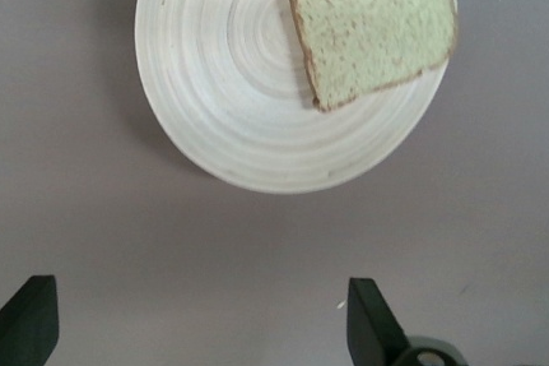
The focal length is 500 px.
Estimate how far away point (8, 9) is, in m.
0.39
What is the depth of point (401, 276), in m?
0.61
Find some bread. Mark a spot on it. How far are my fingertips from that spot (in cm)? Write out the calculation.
Where the fingertips would meet: at (202, 307), depth ≈ 16.4 cm
Bread: at (377, 28), depth ≈ 45.7 cm
Forward = object depth - fingertip depth = 45.7 - 16.4 = 29.3 cm
Right of the fingertips ≈ 14.4 cm
Down from the fingertips ≈ -14.7 cm
Straight-line distance = √(forward² + right² + down²) = √(29.3² + 14.4² + (-14.7)²) = 35.8 cm
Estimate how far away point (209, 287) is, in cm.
53.0
